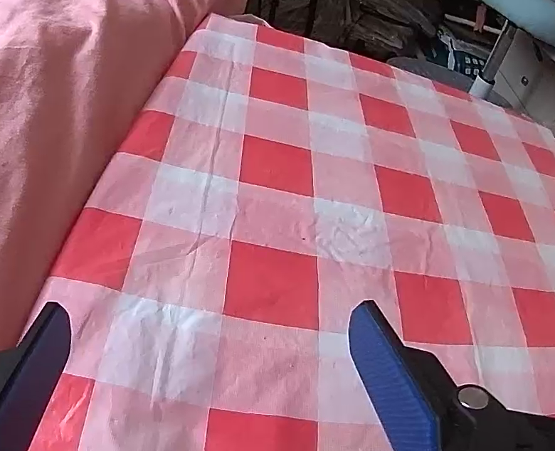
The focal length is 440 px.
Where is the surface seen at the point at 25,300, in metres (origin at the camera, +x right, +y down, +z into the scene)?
(-0.129, 0.042, 0.200)

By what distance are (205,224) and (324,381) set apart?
0.12 m

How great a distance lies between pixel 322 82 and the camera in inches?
16.82

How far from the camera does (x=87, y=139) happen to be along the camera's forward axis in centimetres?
27.1

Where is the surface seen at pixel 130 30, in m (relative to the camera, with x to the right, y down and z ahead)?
(-0.127, -0.174, 0.346)

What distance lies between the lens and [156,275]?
0.24 metres

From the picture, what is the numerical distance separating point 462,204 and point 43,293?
32.8cm

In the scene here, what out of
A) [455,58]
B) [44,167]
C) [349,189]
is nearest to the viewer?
[44,167]

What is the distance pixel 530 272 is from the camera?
32.9cm

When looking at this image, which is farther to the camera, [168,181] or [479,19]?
[479,19]

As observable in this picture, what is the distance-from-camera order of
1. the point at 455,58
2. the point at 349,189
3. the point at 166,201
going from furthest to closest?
1. the point at 455,58
2. the point at 349,189
3. the point at 166,201

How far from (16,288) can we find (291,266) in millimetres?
160

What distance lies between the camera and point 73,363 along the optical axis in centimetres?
18.7

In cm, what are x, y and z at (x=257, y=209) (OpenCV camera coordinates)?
(-1.3, -1.1, 29.3)

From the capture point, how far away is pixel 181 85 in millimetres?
356

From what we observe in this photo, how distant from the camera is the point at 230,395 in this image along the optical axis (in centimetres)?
20.5

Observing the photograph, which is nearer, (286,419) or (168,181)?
(286,419)

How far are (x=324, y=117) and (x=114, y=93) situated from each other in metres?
0.19

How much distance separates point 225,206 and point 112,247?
81mm

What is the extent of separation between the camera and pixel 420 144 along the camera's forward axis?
1.321 ft

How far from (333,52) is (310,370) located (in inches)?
14.76

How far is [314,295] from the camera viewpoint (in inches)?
10.27

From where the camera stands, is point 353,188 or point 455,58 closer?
point 353,188
